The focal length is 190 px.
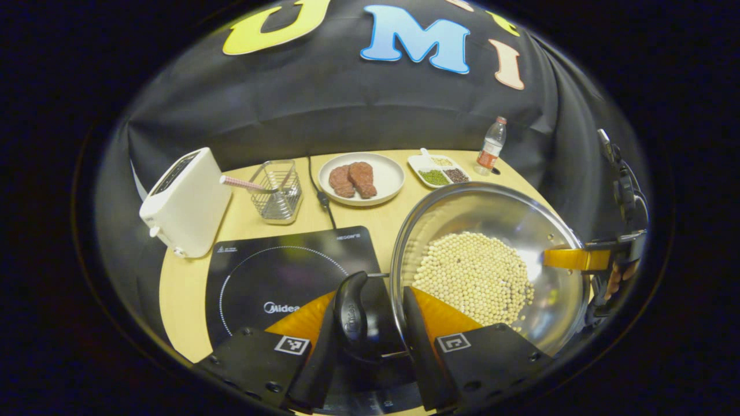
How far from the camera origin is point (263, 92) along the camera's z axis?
332mm

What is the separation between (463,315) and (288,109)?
0.569 m

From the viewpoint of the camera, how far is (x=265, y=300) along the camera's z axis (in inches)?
7.52

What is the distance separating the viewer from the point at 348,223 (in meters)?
0.362

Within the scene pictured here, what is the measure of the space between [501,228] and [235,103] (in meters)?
0.677

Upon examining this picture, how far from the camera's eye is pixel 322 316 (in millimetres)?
99

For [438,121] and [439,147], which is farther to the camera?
[439,147]

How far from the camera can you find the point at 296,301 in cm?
19.7

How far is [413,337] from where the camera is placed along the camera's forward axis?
0.250ft

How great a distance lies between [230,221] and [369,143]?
18.47 inches

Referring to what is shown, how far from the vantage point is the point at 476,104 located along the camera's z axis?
0.465m

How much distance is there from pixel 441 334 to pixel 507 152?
90.0 cm

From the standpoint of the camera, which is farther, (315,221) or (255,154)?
(255,154)

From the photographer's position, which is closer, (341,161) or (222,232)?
(222,232)

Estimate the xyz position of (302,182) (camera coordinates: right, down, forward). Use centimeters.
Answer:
(-17.3, -7.9, 44.9)

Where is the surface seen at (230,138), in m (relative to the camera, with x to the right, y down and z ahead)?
(-0.423, -0.246, 0.401)

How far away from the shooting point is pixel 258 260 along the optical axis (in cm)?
23.6

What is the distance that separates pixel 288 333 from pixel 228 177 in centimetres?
27.0

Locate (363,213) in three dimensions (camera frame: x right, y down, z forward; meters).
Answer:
(-0.013, 0.009, 0.384)

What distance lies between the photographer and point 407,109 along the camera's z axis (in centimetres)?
47.1

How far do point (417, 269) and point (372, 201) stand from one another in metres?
0.222

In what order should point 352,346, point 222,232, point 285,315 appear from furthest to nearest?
point 222,232 > point 285,315 > point 352,346

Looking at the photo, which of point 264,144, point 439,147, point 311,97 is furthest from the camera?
point 439,147
